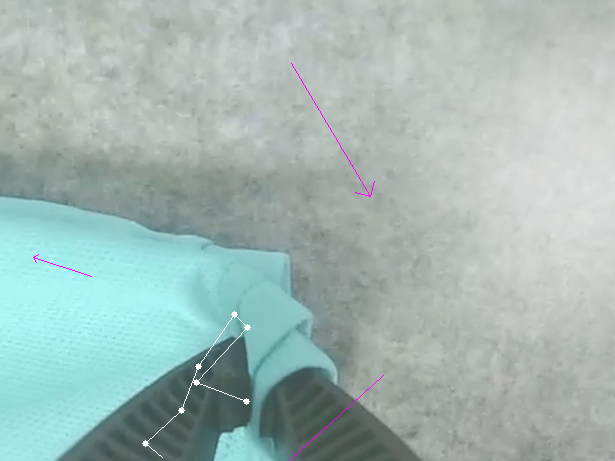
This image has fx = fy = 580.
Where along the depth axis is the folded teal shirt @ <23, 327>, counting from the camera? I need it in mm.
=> 138 mm
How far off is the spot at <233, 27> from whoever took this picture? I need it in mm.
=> 147 mm
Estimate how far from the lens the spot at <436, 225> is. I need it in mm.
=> 153 mm
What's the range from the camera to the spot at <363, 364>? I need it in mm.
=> 156 mm
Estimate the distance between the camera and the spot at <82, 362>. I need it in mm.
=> 140 mm
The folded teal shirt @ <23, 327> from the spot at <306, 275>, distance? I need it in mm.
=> 70 mm
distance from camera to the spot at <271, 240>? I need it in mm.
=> 152 mm
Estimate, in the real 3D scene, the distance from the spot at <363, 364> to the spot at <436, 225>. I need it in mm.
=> 42 mm
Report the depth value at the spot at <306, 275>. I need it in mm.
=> 153 mm
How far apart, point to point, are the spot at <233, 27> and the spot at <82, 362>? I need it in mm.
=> 90 mm
